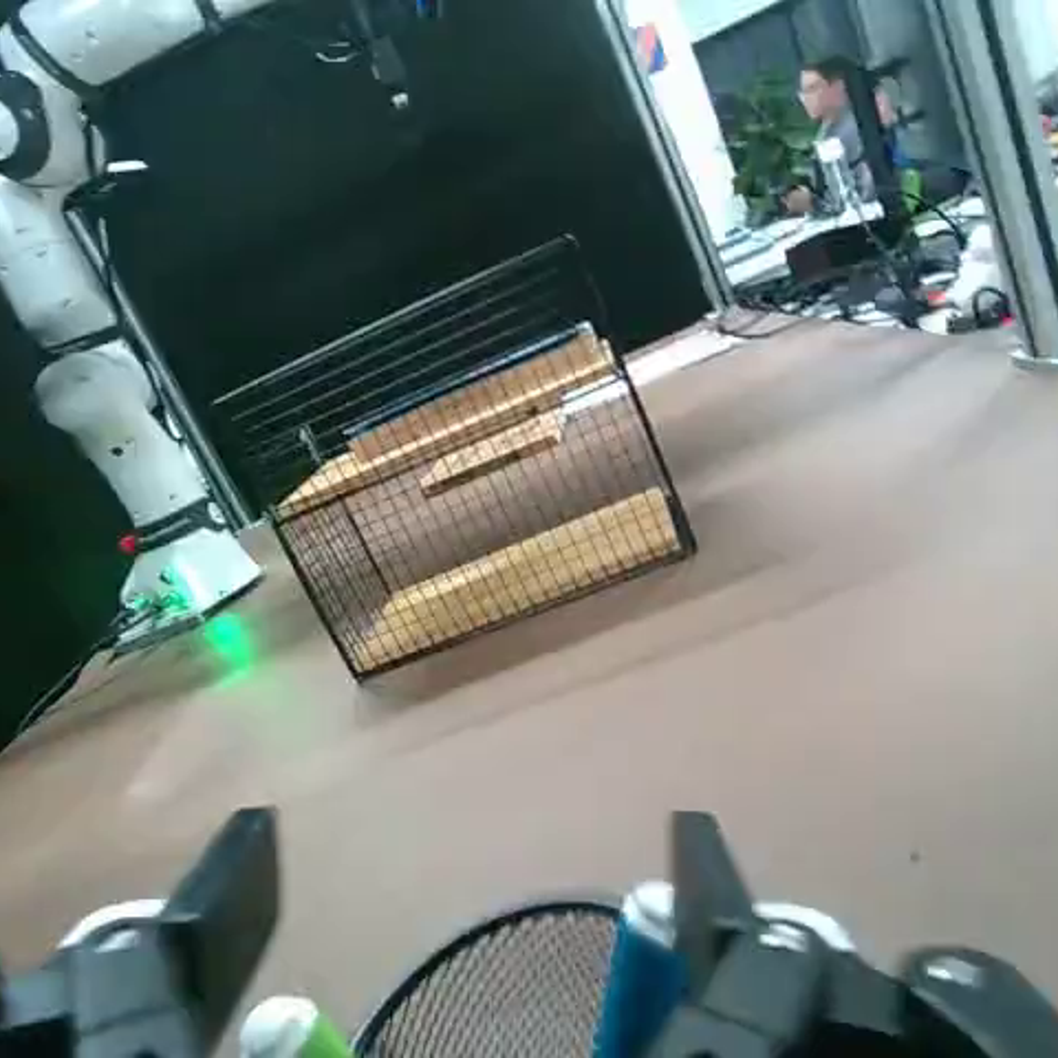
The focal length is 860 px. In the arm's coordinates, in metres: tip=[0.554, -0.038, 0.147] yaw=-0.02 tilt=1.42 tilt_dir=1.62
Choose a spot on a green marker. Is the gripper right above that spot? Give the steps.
Green marker: at (285, 1026)
Going straight down, the gripper lands at: (584, 1028)
Error right in the image ≈ -0.063 m
Error up in the image ≈ 0.012 m
Image right, in the arm's axes = (cos(yaw), sin(yaw)) = (cos(-0.02), sin(-0.02)) = (1.000, -0.020)
Image up, in the arm's axes = (-sin(yaw), cos(yaw)) = (0.020, 1.000)
Move = error right * image right + error up * image up = -0.063 * (1.000, -0.020) + 0.012 * (0.020, 1.000) = (-0.063, 0.013) m
Goal = tip + move = (0.554, -0.038) + (-0.063, 0.013) = (0.491, -0.025) m
Distance to move = sqrt((-0.063)^2 + 0.013^2) = 0.064 m
Lined up (within 0.02 m)? 0.064 >= 0.02, so no
